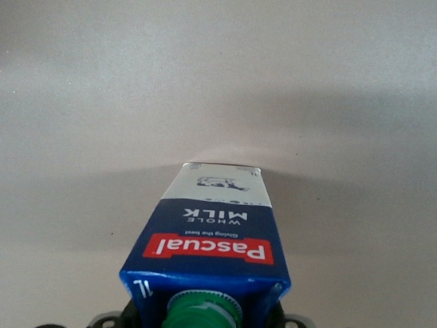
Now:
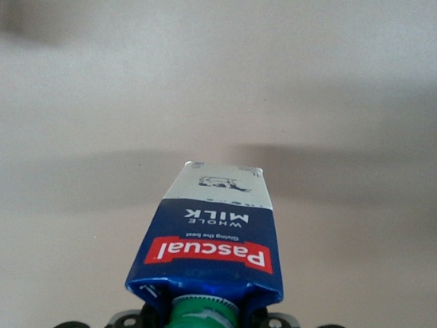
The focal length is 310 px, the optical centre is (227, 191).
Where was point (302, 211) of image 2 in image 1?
[334, 302]
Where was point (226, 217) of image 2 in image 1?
moved
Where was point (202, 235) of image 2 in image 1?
moved
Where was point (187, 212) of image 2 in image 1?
moved
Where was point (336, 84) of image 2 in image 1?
[397, 138]
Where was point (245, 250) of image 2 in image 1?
moved
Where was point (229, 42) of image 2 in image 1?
[249, 72]
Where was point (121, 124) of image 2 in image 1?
[87, 176]
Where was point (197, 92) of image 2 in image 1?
[198, 138]
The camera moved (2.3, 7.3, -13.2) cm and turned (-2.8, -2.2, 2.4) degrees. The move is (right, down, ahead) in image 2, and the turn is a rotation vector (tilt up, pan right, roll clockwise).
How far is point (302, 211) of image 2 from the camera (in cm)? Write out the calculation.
Same point in image 1: (334, 302)
Lens distortion: small
Without the rotation = (334, 302) rotated by (2.8, 2.2, -2.4) degrees = (350, 282)
Parallax in y = 282 - 211 = 71 px
Pixels from centre = 282 - 191 = 91 px
Depth = (focal length * move down - pixels from centre * move ahead) / parallax = (310 * 7.3 - 91 * (-13.2)) / 71 = (2263 - (-1201.2)) / 71 = 3464.2 / 71 = 48.8 cm
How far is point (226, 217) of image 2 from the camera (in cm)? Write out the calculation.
Same point in image 1: it moved, so can't triangulate
Depth by eye ≈ 16.1 cm
